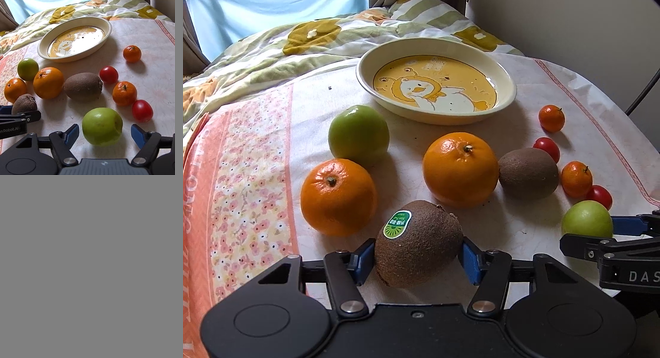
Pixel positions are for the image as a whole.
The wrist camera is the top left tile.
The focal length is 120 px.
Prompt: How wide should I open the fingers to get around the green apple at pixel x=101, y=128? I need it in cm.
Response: 4.4

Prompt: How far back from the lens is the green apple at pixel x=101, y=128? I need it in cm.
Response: 11.5

